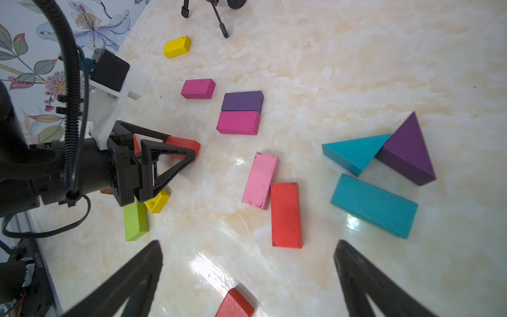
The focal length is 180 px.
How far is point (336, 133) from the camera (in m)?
0.207
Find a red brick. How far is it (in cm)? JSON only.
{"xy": [286, 215], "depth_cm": 18.6}
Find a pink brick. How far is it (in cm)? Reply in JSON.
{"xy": [260, 181], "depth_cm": 21.0}
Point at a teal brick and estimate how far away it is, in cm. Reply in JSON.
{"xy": [375, 205], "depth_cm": 15.9}
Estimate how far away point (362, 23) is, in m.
0.239
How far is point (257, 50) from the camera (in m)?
0.300
